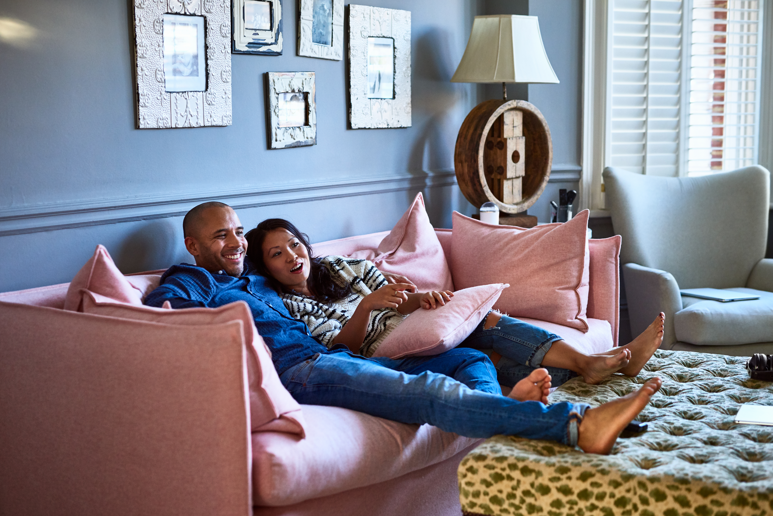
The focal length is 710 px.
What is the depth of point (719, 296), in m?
3.209
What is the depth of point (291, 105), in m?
2.750
